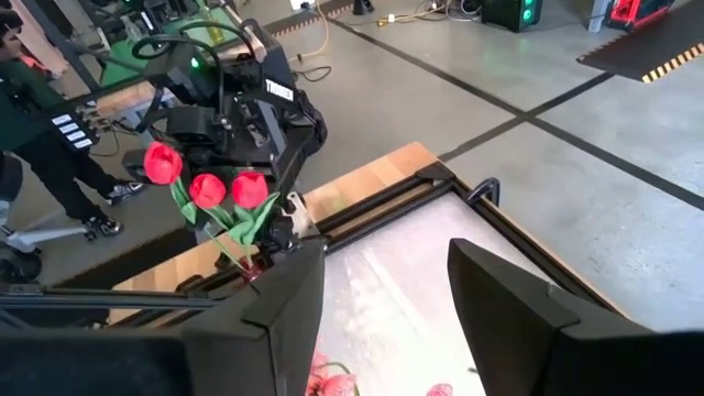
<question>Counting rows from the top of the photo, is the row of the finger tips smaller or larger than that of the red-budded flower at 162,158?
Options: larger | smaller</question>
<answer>larger</answer>
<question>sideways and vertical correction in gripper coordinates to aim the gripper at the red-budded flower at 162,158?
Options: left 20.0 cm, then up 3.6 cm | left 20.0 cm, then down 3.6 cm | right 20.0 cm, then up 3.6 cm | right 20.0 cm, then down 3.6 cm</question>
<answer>left 20.0 cm, then down 3.6 cm</answer>
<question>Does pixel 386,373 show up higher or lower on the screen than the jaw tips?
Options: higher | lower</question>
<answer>lower</answer>
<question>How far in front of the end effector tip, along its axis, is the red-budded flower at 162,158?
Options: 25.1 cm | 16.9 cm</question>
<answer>25.1 cm</answer>
